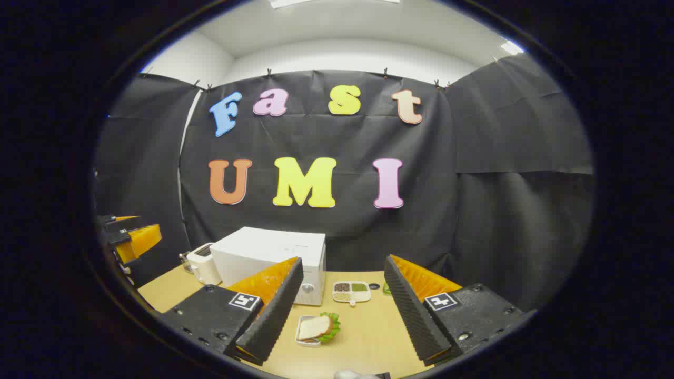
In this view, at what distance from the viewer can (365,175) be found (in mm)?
893

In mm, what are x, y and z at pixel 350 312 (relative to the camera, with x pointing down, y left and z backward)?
(494, -38, -474)

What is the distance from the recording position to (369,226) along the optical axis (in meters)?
0.895

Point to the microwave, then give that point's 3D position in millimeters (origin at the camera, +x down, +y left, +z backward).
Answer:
(268, 250), at (225, 252, -528)

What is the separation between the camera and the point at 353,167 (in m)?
0.899

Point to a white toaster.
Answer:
[201,264]

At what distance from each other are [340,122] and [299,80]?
1.521 feet

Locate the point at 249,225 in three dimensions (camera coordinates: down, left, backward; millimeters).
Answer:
(210, 541, -893)

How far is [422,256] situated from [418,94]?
3.870 ft

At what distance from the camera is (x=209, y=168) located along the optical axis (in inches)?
33.71

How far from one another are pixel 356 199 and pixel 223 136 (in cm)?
96.4

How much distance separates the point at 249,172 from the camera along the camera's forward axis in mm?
874

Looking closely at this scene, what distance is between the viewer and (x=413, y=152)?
2.808 ft

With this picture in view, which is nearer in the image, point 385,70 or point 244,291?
point 244,291

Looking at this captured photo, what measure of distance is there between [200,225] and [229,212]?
1.118 ft

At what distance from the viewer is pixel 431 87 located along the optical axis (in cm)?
82.2

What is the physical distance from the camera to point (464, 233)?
29.85 inches

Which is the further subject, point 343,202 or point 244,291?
point 343,202
